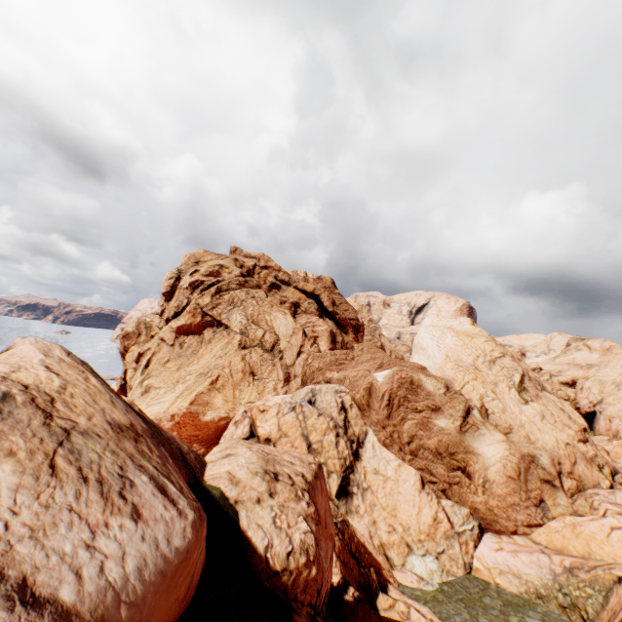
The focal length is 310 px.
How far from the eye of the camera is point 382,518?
23396mm

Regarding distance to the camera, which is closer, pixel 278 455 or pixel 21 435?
pixel 21 435

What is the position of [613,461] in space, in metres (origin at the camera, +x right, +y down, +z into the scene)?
(38.51, 19.23, 39.65)

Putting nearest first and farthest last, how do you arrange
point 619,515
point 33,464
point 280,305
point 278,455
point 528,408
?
point 33,464 → point 278,455 → point 619,515 → point 528,408 → point 280,305

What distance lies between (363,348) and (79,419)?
119ft

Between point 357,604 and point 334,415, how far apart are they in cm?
1426

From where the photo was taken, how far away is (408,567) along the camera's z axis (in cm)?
2103

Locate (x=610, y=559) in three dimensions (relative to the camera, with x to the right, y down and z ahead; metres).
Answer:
(19.01, 15.76, 19.75)

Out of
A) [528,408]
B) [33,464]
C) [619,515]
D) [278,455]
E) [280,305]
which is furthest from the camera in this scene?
[280,305]

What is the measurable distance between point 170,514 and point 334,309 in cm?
4557

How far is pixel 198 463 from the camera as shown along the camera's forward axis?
7.93 metres

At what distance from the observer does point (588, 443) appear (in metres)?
32.0

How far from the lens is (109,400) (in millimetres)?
5146

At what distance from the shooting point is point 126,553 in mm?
3086

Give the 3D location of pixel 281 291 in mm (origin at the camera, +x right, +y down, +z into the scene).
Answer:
(-4466, -2926, 46880)

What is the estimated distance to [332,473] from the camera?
25.2 meters

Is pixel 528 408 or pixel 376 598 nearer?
pixel 376 598

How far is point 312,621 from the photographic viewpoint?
592cm

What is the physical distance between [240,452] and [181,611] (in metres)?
5.01

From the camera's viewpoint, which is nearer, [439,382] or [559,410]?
[439,382]

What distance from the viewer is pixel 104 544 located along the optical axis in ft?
9.90

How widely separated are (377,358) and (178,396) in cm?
2147

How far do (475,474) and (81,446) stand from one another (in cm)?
2922
